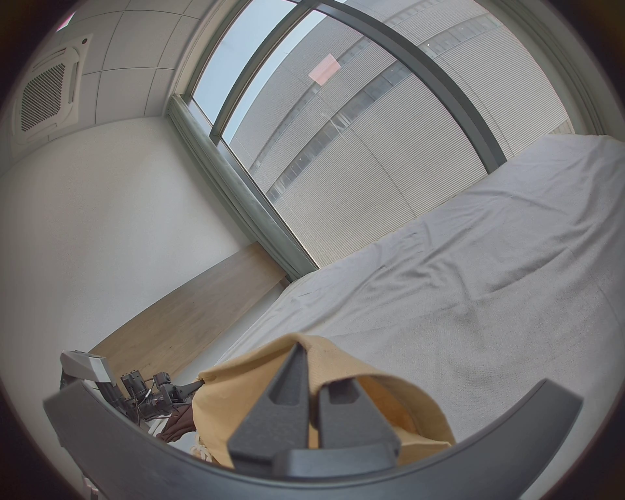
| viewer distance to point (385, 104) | 0.735 m |
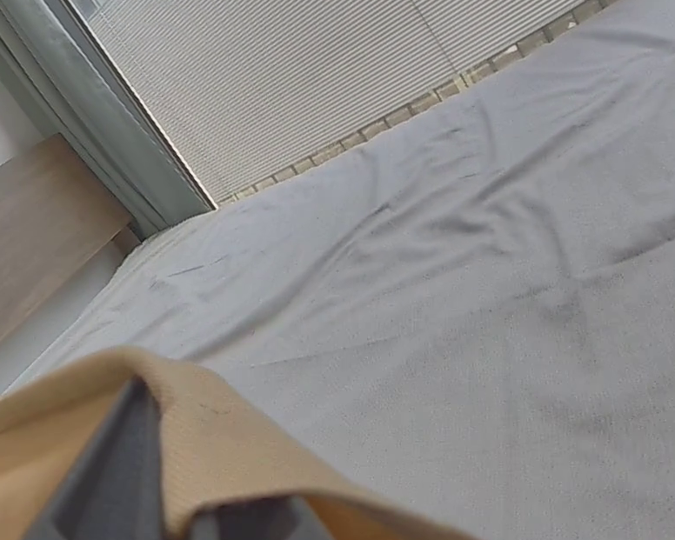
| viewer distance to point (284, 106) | 1.239 m |
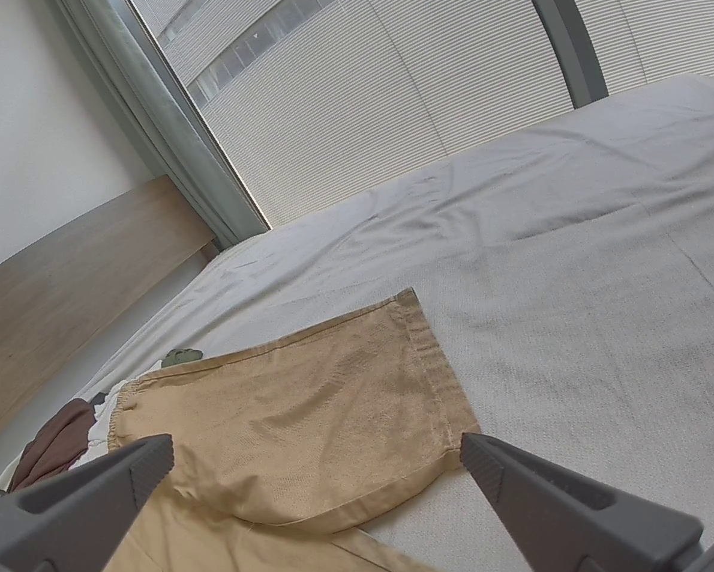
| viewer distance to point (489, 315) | 0.300 m |
